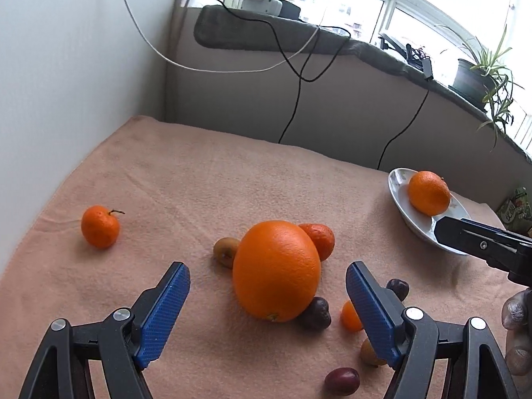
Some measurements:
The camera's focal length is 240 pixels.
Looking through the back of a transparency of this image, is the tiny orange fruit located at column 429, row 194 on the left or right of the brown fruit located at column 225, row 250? left
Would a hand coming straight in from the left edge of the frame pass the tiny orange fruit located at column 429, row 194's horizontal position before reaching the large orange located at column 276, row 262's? no
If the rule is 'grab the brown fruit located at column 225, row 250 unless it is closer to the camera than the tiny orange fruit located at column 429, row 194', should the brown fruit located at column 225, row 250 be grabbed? no
